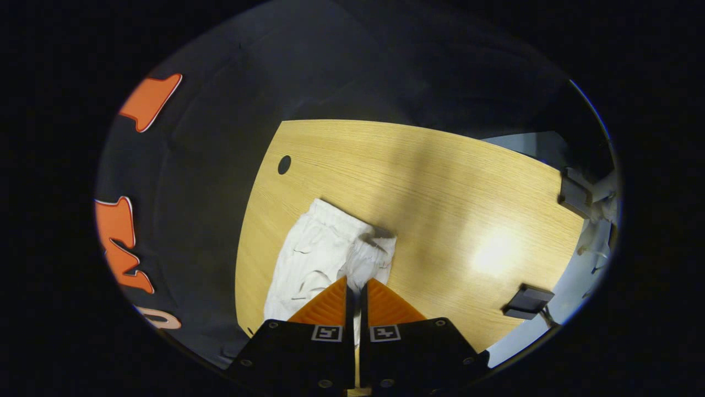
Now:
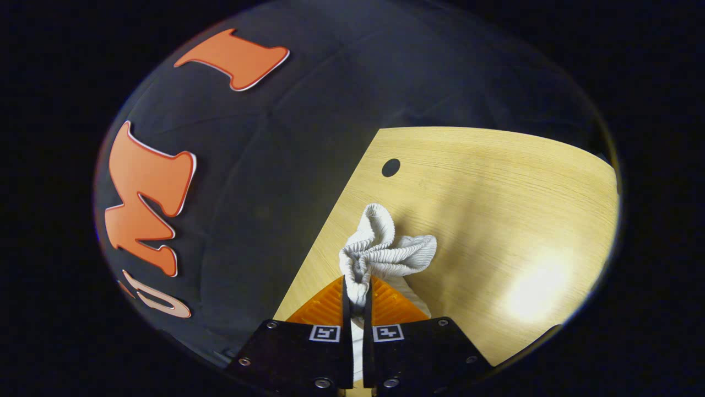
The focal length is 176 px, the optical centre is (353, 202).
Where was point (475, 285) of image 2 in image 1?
hidden
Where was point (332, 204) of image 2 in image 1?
[249, 204]
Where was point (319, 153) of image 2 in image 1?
[219, 157]
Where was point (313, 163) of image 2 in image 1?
[216, 169]
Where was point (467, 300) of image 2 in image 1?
hidden
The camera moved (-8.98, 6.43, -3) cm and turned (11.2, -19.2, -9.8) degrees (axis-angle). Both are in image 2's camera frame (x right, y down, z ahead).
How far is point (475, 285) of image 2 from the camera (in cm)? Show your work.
In image 1: hidden, so can't triangulate
Depth ≈ 18.9 cm
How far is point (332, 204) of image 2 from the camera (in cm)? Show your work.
In image 1: (249, 204)
Lens distortion: too large to triangulate
Depth ≈ 60.4 cm
